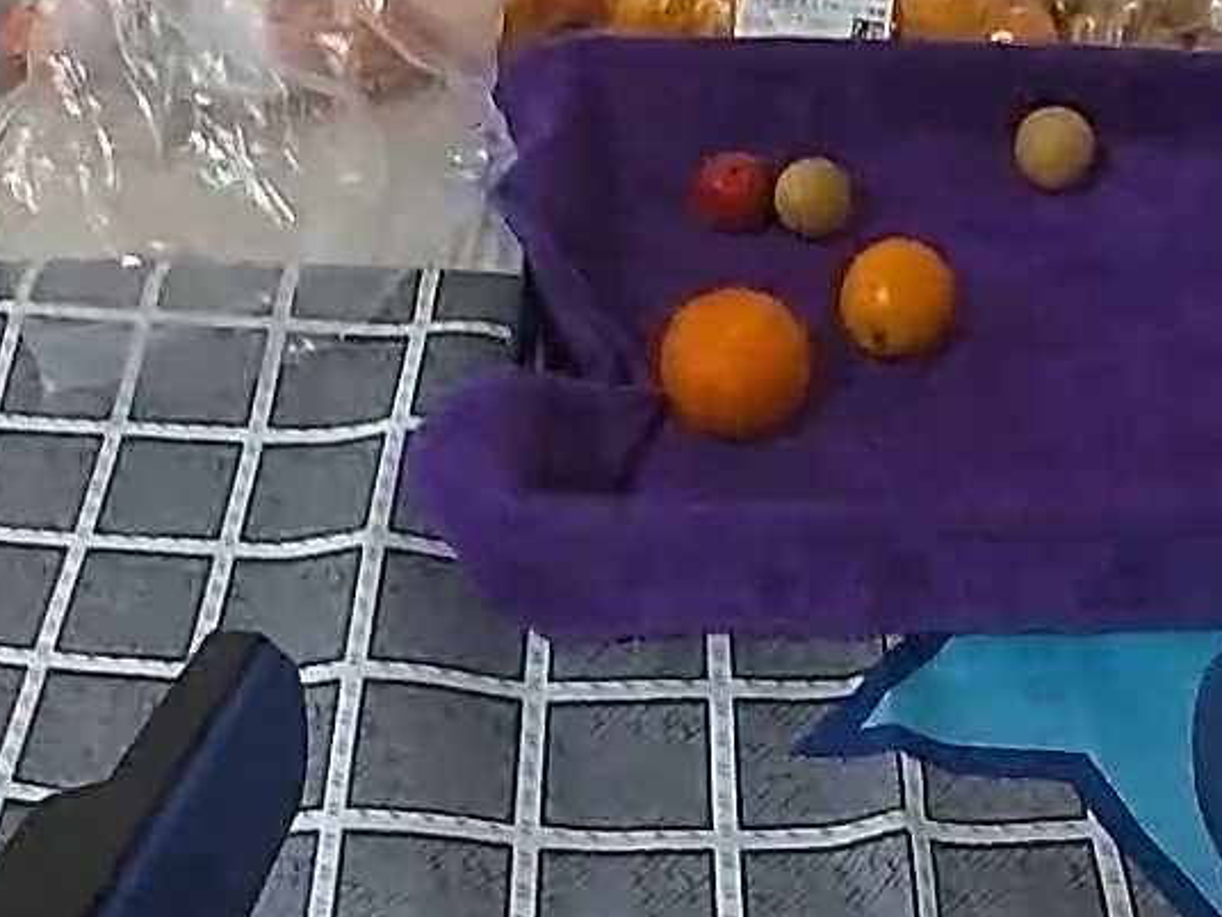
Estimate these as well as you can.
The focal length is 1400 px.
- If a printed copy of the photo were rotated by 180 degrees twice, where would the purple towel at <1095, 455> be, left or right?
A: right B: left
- A: right
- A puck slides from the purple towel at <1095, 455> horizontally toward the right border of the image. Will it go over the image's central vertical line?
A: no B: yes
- A: no
